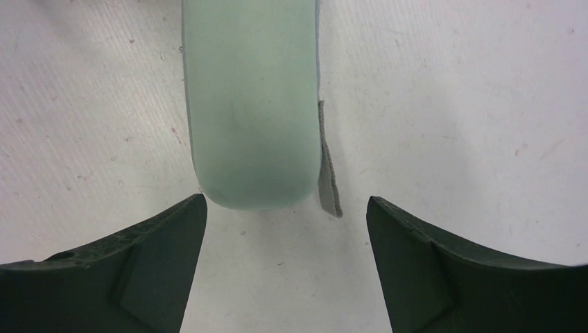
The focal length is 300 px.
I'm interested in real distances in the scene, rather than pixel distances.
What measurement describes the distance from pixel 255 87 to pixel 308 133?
0.035m

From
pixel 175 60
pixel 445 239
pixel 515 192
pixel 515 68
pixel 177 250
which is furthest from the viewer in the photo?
pixel 515 192

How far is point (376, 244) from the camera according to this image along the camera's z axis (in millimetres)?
133

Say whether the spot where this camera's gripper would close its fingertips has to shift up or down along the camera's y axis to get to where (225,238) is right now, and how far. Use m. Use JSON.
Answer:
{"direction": "down", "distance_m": 0.035}

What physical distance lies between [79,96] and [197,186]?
0.095 m

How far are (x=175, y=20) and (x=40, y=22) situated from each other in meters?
0.081

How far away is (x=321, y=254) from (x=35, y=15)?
24.5 centimetres

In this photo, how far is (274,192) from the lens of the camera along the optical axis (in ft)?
0.524

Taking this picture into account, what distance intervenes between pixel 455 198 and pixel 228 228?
176 millimetres

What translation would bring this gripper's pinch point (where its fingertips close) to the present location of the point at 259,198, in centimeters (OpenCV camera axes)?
(-1.4, -0.1, 1.2)

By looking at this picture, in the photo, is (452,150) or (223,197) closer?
(223,197)

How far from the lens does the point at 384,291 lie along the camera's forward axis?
12.3 cm

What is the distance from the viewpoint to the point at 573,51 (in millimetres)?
219

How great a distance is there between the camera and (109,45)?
0.617 ft

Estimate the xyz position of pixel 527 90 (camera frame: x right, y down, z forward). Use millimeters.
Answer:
(175, -56, 221)

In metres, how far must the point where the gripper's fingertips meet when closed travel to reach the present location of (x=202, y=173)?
0.047

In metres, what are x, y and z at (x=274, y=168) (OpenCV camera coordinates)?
(-0.009, 0.001, 0.155)

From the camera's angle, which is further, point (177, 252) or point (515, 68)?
point (515, 68)

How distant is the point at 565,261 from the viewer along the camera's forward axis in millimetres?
256

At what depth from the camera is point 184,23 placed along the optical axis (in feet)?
0.495

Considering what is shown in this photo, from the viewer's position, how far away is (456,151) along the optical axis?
0.740ft

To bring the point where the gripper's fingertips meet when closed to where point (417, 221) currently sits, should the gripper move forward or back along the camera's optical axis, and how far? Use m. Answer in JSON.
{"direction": "back", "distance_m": 0.041}

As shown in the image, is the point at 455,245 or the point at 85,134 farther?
the point at 85,134

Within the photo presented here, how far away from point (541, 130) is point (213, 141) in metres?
0.245

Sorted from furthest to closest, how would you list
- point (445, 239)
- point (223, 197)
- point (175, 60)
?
point (175, 60)
point (223, 197)
point (445, 239)

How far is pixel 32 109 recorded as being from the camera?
19.1cm

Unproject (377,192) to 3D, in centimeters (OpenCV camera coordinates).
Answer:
(6.4, 2.0, 22.6)
